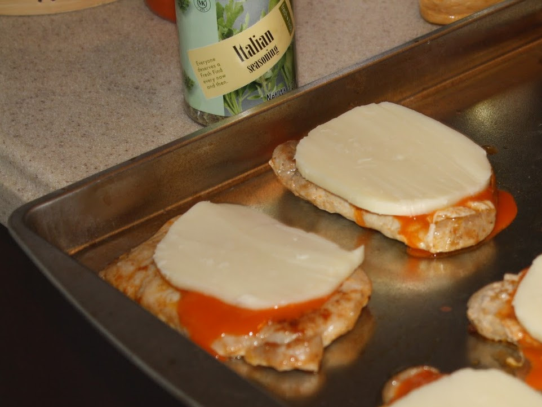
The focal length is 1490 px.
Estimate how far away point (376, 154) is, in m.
0.65
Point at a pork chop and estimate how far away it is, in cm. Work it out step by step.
Pixel: (257, 345)
Edges: (100, 274), (346, 331)
Apparent span = sqrt((346 - 100)**2 + (331 - 274)**2) = 253 px
True span ~ 10.0 cm
Distance = focal length * true span / apparent span = 1490 * 10.0 / 253 = 58.9 cm
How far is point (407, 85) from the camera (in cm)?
73.0
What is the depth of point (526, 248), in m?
0.65
